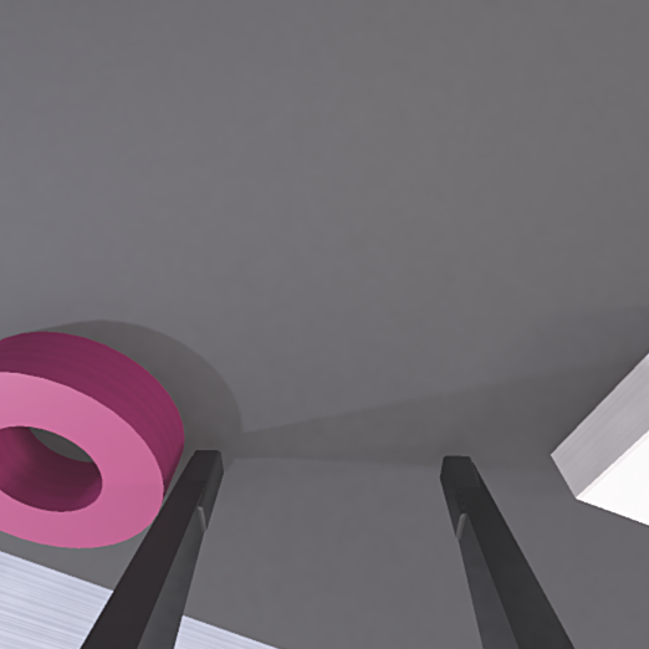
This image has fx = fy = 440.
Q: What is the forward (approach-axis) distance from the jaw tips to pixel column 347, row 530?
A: 0.7 centimetres
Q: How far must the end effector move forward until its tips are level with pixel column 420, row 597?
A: 0.8 centimetres
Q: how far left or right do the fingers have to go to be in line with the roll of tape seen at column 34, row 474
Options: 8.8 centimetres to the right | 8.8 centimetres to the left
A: 8.8 centimetres to the left
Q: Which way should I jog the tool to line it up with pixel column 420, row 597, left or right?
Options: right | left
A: right
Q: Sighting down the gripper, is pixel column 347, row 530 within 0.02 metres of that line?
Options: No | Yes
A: No
